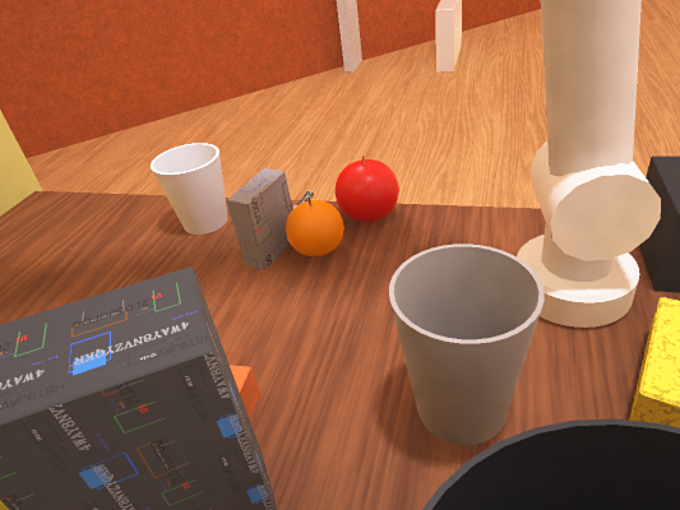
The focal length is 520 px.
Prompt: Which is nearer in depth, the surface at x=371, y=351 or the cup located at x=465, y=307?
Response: cup located at x=465, y=307

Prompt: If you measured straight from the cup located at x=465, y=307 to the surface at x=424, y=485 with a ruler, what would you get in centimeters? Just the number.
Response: 12.1

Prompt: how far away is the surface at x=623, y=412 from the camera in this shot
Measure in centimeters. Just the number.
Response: 35.9

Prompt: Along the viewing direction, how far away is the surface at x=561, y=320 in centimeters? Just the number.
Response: 42.3

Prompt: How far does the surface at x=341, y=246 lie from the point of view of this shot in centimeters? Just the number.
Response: 55.9

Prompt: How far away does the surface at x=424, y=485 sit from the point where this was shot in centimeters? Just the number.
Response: 33.6

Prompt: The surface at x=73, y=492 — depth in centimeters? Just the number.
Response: 23.4

